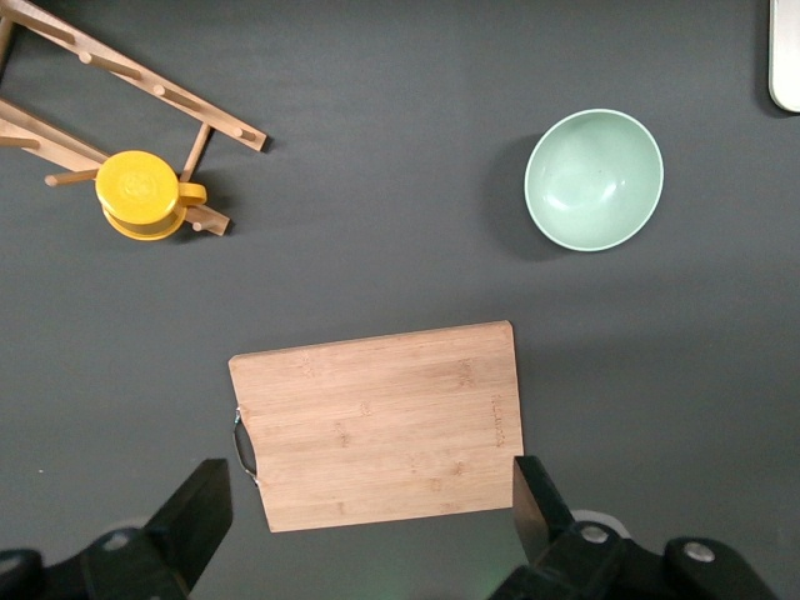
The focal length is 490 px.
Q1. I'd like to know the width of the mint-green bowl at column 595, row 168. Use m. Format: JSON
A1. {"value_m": 0.135}

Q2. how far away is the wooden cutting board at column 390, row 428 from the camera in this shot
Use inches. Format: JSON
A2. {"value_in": 22.9}

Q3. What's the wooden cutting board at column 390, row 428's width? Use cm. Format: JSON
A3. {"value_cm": 32.5}

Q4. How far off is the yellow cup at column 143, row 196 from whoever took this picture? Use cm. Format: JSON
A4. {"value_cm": 43.3}

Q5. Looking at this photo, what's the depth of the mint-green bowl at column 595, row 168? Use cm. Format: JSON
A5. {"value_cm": 50.9}

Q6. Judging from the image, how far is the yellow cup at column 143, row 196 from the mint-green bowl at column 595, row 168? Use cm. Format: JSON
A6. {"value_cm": 44.6}

